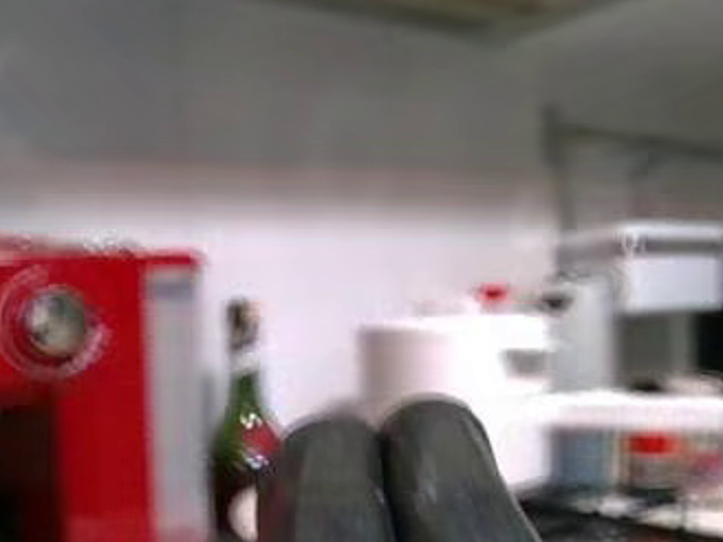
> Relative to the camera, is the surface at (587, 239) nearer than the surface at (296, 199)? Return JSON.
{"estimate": false}
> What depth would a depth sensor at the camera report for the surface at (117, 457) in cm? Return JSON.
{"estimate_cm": 59.1}
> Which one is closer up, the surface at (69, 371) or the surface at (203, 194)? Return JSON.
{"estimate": "surface at (69, 371)"}
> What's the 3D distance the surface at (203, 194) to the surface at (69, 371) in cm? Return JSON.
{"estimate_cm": 35.7}
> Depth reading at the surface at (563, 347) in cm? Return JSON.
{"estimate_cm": 96.8}
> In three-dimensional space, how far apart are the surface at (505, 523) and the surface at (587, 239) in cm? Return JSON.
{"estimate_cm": 116.7}
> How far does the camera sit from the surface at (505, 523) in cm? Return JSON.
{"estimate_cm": 7.2}
